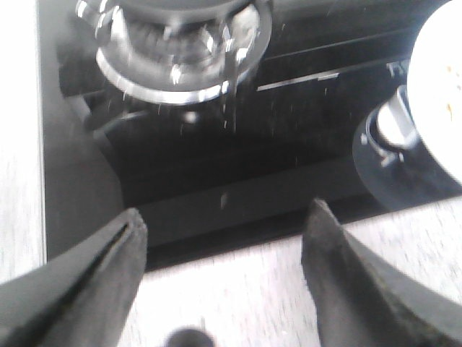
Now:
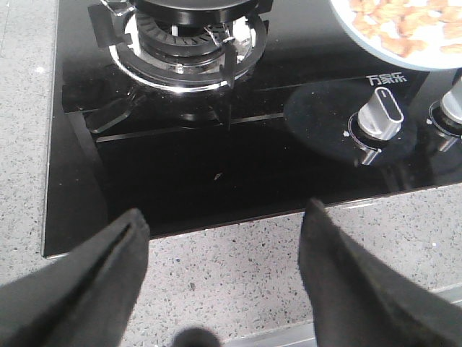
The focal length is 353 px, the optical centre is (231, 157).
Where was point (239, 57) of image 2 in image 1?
[242, 51]
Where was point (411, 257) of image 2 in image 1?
[434, 278]
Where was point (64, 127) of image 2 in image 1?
[57, 146]
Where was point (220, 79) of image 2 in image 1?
[221, 80]
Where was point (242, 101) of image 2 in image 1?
[248, 104]
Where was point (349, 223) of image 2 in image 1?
[368, 241]
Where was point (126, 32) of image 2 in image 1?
[113, 31]
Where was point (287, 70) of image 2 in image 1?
[296, 63]
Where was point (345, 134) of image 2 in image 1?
[362, 137]
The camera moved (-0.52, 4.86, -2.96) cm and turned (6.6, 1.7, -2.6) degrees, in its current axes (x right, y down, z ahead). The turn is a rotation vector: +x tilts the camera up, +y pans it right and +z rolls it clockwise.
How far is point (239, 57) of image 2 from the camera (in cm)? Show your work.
Same point in image 1: (242, 51)
Lens distortion: small
Without the rotation = (242, 51) rotated by (-6.6, -1.7, 2.6) degrees = (235, 94)
Parallax in y = 94 - 57 = 37 px
Pixels from centre = 94 - 157 = -63 px
Depth = (focal length * move down - pixels from centre * move ahead) / parallax = (353 * 4.86 - (-63) * (-2.96)) / 37 = (1715.58 - 186.48) / 37 = 1529.1 / 37 = 41.3 cm
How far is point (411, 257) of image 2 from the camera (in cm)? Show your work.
Same point in image 1: (434, 278)
Lens distortion: small
Without the rotation = (434, 278) rotated by (-6.6, -1.7, 2.6) degrees = (423, 332)
Parallax in y = 332 - 257 = 75 px
Pixels from centre = 332 - 157 = 175 px
Depth = (focal length * move down - pixels from centre * move ahead) / parallax = (353 * 4.86 - 175 * (-2.96)) / 75 = (1715.58 - (-518)) / 75 = 2233.58 / 75 = 29.8 cm
